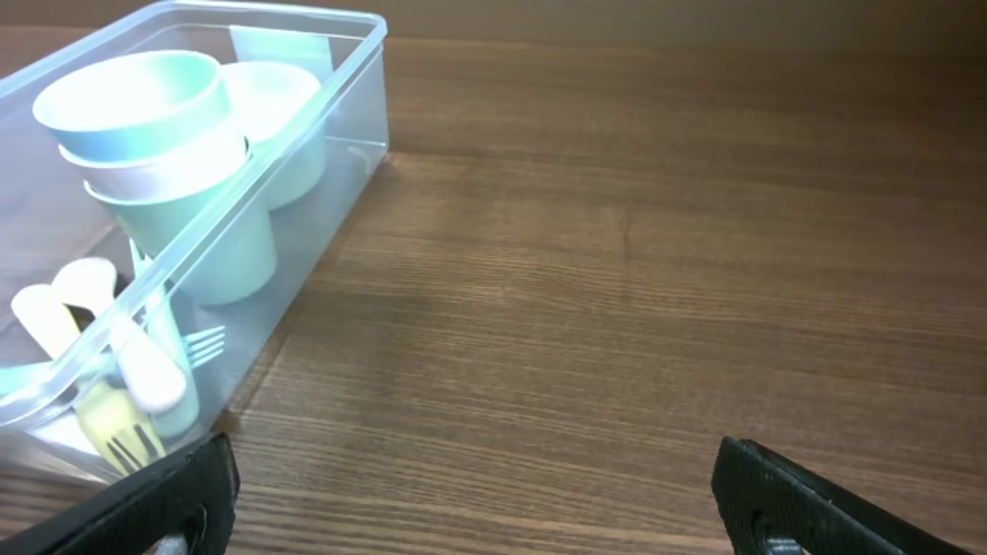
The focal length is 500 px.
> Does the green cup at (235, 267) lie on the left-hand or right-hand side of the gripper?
Left.
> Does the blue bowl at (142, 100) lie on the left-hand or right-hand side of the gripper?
Left.
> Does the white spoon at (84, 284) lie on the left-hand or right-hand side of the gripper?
Left.
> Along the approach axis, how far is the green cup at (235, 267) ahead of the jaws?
134 millimeters.
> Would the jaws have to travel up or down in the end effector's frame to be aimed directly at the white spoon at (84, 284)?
Down.
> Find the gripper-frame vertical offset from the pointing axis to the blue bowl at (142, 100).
Up 48 millimeters.
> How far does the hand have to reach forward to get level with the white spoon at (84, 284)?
188 millimeters.
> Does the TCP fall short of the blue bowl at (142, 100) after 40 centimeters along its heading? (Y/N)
N.
